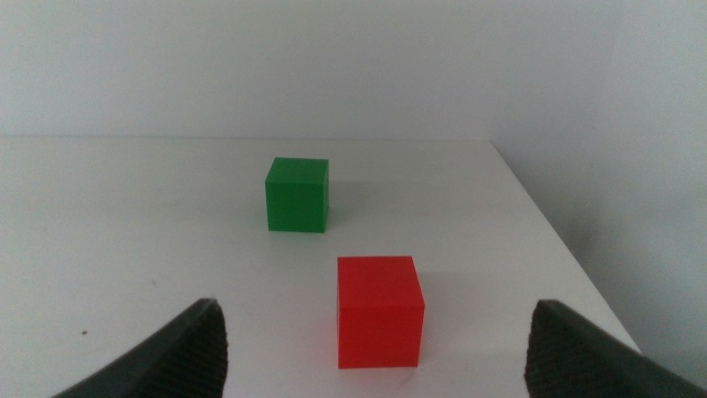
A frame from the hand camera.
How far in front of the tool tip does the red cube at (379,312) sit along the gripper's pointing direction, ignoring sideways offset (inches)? 5.8 in.
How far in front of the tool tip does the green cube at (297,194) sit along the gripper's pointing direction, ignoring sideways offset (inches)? 11.9 in.
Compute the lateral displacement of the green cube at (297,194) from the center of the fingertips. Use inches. Left: 2.1 in.
